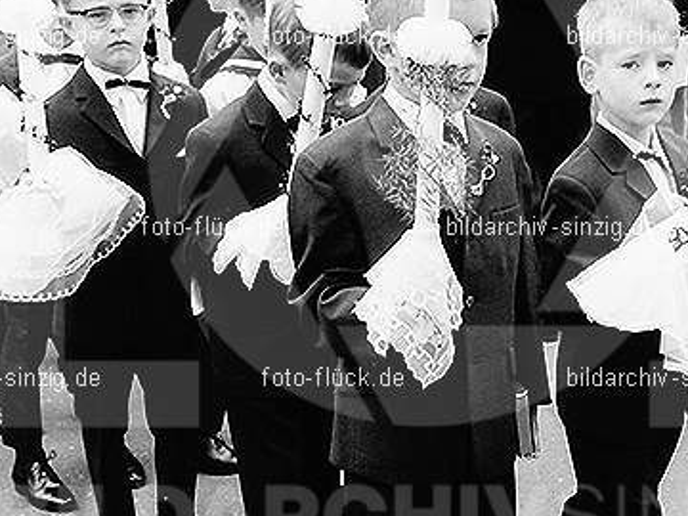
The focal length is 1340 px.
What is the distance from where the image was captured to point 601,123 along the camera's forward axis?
2.95m

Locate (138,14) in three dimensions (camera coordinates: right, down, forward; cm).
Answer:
(-53, -63, 352)

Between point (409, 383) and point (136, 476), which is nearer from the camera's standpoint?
point (409, 383)

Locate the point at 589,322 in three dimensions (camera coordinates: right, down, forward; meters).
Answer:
(0.54, 0.14, 2.93)

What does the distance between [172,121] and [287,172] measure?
53 centimetres

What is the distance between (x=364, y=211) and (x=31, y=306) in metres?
2.14

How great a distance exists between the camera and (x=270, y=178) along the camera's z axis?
3228 mm

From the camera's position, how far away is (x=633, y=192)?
2.92 m

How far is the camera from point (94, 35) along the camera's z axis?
11.4 feet

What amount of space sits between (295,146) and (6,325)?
1.81 meters

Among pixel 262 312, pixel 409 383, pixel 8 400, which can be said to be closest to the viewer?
pixel 409 383

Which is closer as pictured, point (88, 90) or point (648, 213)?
point (648, 213)

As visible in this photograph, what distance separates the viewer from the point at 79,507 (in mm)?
4377

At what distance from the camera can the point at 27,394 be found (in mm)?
4297

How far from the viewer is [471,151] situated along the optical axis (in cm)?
266

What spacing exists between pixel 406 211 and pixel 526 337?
1.44 feet

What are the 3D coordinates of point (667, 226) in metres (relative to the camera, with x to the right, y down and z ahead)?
(0.66, -0.06, 2.72)

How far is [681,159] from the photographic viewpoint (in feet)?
10.1

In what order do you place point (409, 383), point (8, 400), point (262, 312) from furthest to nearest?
point (8, 400)
point (262, 312)
point (409, 383)

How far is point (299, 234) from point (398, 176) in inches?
9.6

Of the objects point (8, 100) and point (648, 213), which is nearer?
point (648, 213)

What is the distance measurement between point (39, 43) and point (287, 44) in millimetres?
754

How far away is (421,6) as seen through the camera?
2.61 metres
